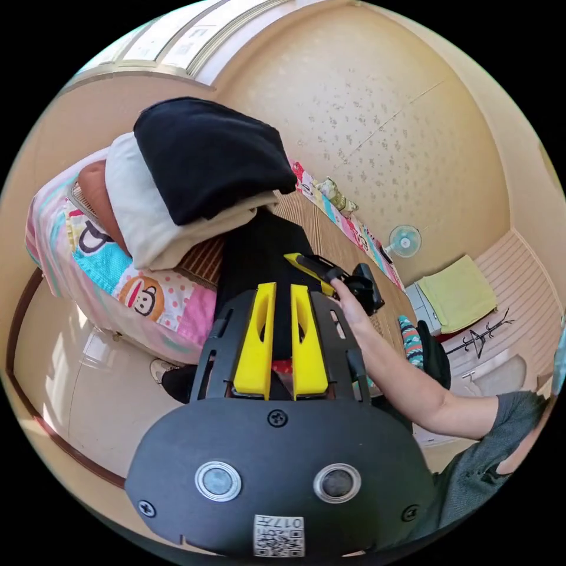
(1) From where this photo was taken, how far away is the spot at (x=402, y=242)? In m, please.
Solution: I'd say 1.482m.
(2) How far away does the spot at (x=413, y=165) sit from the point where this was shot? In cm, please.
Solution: Somewhere near 108.9cm.
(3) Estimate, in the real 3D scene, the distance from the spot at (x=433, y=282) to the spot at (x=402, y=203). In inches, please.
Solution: I get 49.9in.
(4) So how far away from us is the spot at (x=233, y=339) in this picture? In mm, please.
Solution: The depth is 80mm.
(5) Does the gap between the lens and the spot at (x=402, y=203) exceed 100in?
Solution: no
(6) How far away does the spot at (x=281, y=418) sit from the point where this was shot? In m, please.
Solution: Approximately 0.048m.
